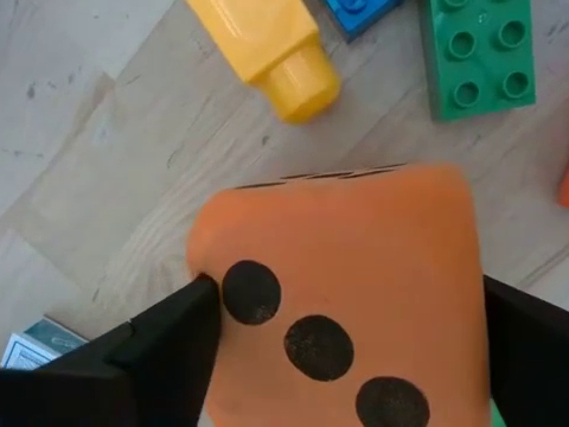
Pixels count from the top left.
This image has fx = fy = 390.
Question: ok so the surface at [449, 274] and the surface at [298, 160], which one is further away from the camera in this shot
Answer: the surface at [298, 160]

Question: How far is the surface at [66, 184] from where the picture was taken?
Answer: ~6.5 inches

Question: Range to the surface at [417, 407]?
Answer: ~3.1 inches

